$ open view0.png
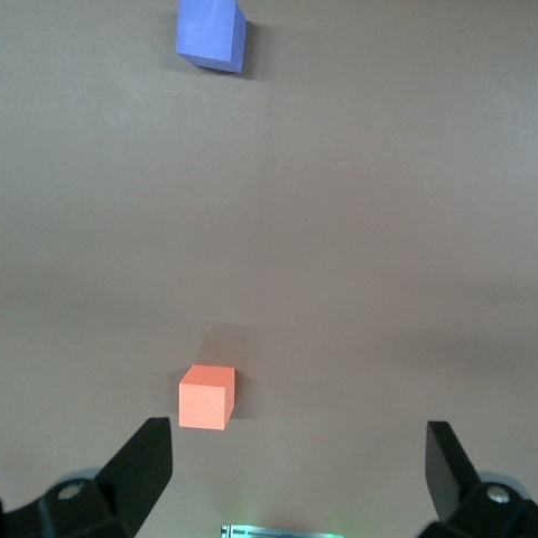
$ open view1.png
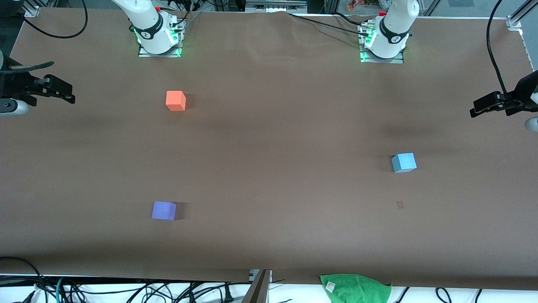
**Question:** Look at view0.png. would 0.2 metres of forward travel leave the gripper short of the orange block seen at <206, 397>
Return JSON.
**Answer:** {"estimate": true}

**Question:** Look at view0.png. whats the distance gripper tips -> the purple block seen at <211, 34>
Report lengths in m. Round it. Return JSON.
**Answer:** {"estimate_m": 0.45}

